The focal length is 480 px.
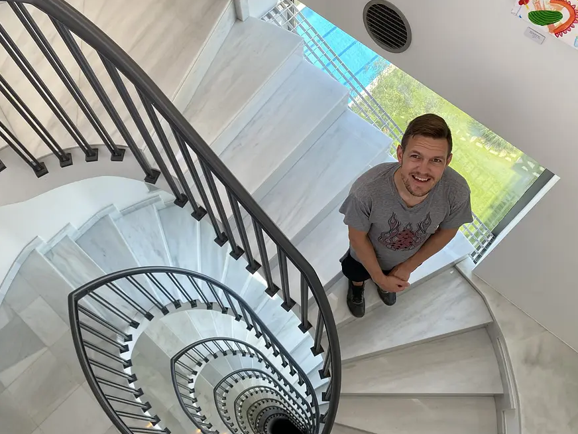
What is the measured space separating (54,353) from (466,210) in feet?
14.4

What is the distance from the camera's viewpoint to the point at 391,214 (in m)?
2.45

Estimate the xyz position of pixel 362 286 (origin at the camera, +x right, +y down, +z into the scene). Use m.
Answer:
(0.54, 0.51, 3.51)

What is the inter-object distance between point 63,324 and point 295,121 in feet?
10.8

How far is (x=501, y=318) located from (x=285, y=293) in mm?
1779

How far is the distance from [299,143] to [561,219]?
6.09 ft

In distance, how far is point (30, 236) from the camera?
192 inches

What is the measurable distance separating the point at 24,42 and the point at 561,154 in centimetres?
371

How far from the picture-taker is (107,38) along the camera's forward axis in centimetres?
188

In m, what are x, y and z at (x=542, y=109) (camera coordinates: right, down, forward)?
(1.24, -0.52, 2.37)

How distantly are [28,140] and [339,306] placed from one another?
2479mm

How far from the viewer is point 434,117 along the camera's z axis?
2.19 meters

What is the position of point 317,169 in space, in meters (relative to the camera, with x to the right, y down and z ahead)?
(0.23, -0.38, 3.85)

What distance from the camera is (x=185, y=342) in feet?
20.0

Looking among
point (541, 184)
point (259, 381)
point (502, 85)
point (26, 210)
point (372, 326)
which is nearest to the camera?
point (502, 85)

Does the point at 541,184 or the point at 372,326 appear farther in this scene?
the point at 372,326

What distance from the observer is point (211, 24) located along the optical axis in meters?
3.72

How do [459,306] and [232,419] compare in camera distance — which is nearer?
[459,306]

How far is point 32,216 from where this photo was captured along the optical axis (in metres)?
4.75

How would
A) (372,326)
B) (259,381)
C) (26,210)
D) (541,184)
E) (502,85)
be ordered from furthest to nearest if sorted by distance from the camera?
(259,381) > (26,210) > (372,326) > (541,184) > (502,85)

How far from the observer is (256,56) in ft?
12.7

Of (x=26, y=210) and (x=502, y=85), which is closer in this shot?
(x=502, y=85)

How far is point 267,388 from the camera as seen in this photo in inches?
296
